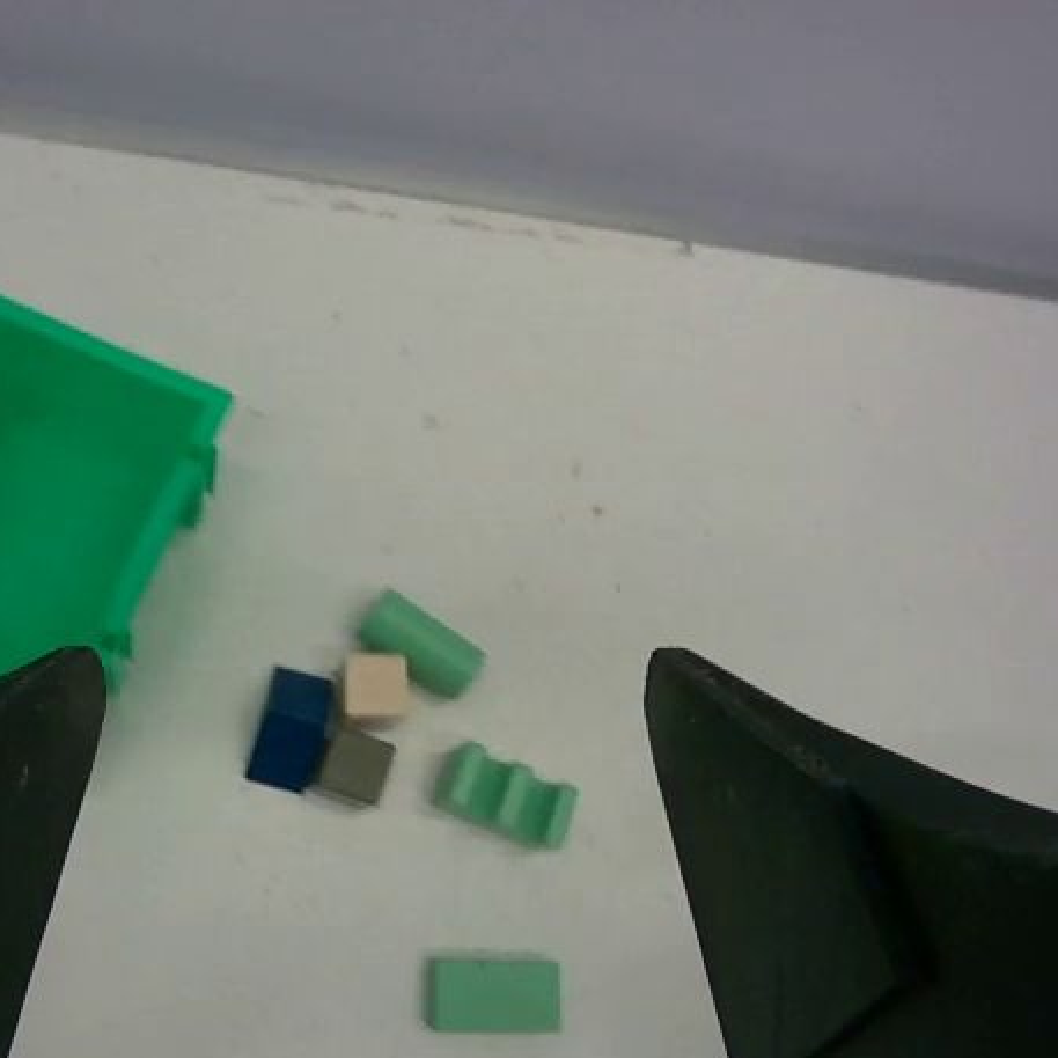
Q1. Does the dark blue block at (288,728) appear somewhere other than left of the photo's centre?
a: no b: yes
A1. a

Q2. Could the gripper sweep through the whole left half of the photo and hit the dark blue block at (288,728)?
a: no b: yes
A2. b

